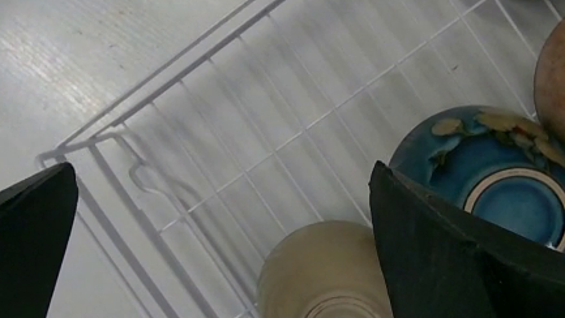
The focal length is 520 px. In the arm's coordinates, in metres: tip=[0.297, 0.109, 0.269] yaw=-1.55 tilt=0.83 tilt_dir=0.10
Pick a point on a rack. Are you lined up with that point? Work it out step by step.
Rack: at (252, 138)
Going straight down, the gripper lands at: (264, 119)
Offset right in the picture ≈ -0.009 m
Offset up in the picture ≈ -0.016 m
Picture right, in the arm's axes = (cos(yaw), sin(yaw)) = (cos(-1.55), sin(-1.55)) = (0.021, -1.000)
Picture up, in the arm's axes = (-sin(yaw), cos(yaw)) = (1.000, 0.021)
Move = offset right × picture right + offset up × picture up = -0.009 × (0.021, -1.000) + (-0.016) × (1.000, 0.021) = (-0.016, 0.009) m
Goal = tip + move = (0.297, 0.109) + (-0.016, 0.009) = (0.281, 0.118) m
Length of the move = √((-0.016)² + 0.009²) = 0.018 m
Lined up (within 0.02 m)? 0.018 < 0.02, so yes
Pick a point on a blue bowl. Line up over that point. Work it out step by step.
Blue bowl: at (491, 160)
Going straight down, the gripper lands at: (264, 119)
Offset right in the picture ≈ 0.135 m
Offset up in the picture ≈ -0.017 m
Picture right, in the arm's axes = (cos(yaw), sin(yaw)) = (cos(-1.55), sin(-1.55)) = (0.021, -1.000)
Picture up, in the arm's axes = (-sin(yaw), cos(yaw)) = (1.000, 0.021)
Move = offset right × picture right + offset up × picture up = 0.135 × (0.021, -1.000) + (-0.017) × (1.000, 0.021) = (-0.014, -0.135) m
Goal = tip + move = (0.297, 0.109) + (-0.014, -0.135) = (0.283, -0.026) m
Length of the move = √((-0.014)² + (-0.135)²) = 0.136 m
Already lined up (within 0.02 m)? 0.136 ≥ 0.02, so no
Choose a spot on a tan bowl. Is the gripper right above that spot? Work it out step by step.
Tan bowl: at (322, 295)
Going straight down, the gripper lands at: (264, 119)
Offset right in the picture ≈ 0.040 m
Offset up in the picture ≈ -0.101 m
Picture right, in the arm's axes = (cos(yaw), sin(yaw)) = (cos(-1.55), sin(-1.55)) = (0.021, -1.000)
Picture up, in the arm's axes = (-sin(yaw), cos(yaw)) = (1.000, 0.021)
Move = offset right × picture right + offset up × picture up = 0.040 × (0.021, -1.000) + (-0.101) × (1.000, 0.021) = (-0.100, -0.042) m
Goal = tip + move = (0.297, 0.109) + (-0.100, -0.042) = (0.197, 0.067) m
Length of the move = √((-0.100)² + (-0.042)²) = 0.108 m
Lined up (within 0.02 m)? 0.108 ≥ 0.02, so no
